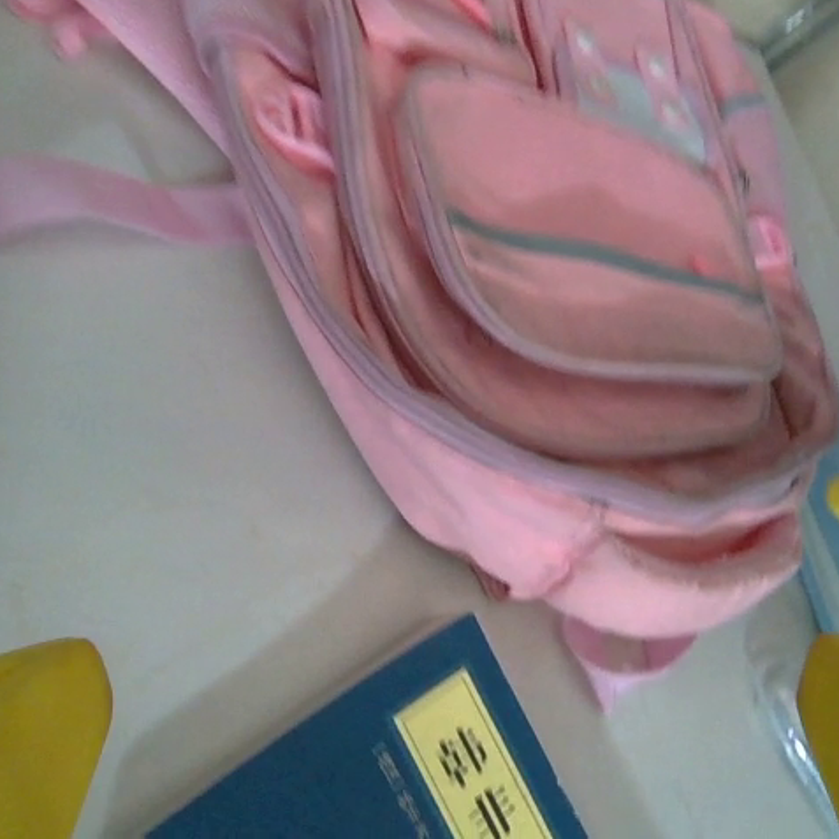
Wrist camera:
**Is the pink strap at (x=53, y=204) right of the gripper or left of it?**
Left

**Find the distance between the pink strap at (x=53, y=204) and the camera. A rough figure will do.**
About 228 millimeters

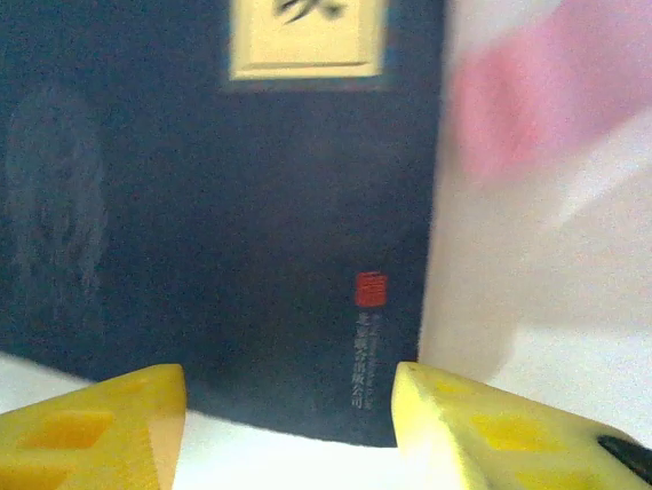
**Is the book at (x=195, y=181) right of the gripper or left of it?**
Left

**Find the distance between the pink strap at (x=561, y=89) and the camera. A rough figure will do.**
About 82 millimeters

